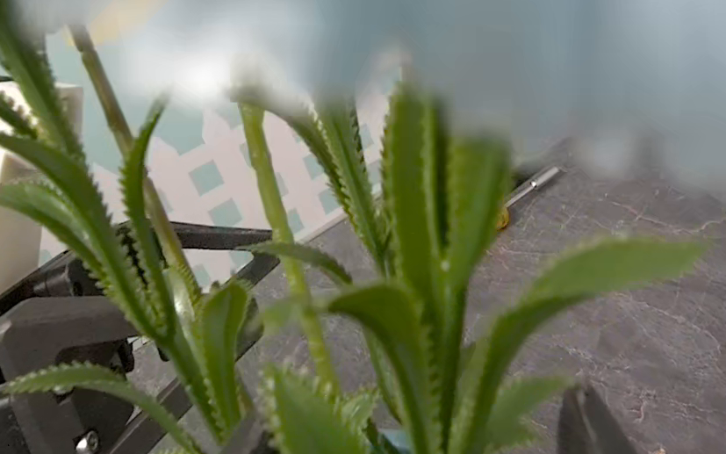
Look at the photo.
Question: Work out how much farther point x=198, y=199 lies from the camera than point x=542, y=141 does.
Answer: 61.6 centimetres

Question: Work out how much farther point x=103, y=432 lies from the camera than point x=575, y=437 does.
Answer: 12.7 centimetres

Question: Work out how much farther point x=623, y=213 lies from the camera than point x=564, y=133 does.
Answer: 43.4 centimetres

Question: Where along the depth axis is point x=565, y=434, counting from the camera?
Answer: 10.0 centimetres

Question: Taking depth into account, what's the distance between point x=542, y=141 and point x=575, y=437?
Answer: 4.9 centimetres

